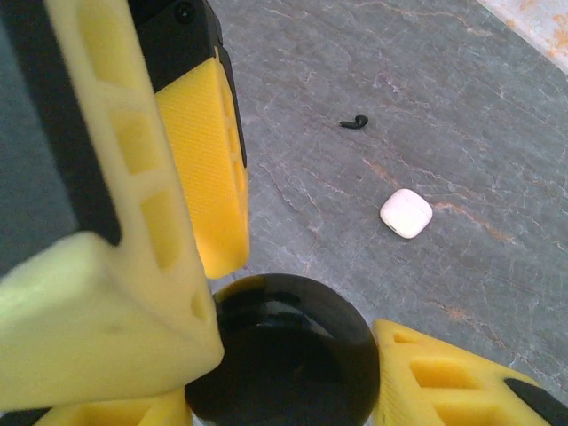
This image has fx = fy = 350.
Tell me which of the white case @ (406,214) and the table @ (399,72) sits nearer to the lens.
The white case
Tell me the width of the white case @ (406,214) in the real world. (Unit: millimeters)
45 millimeters
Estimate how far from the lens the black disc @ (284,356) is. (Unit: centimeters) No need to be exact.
7 centimeters
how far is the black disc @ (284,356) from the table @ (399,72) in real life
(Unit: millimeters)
455 millimeters
